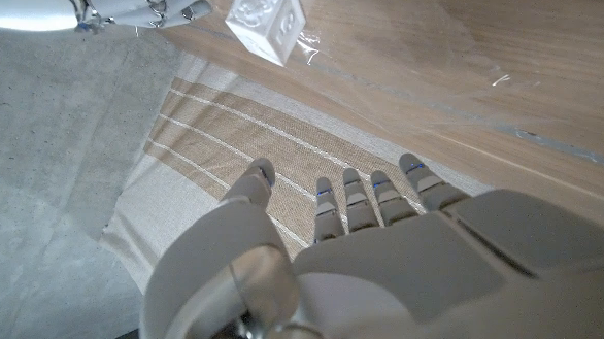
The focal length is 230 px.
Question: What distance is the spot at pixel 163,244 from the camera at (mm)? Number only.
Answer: 776

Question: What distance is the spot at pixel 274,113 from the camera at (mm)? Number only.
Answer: 673

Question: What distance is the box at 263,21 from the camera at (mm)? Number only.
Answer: 213

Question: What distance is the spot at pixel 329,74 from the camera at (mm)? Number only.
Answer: 376

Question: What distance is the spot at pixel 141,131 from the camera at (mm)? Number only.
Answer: 956

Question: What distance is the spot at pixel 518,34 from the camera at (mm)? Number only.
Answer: 154

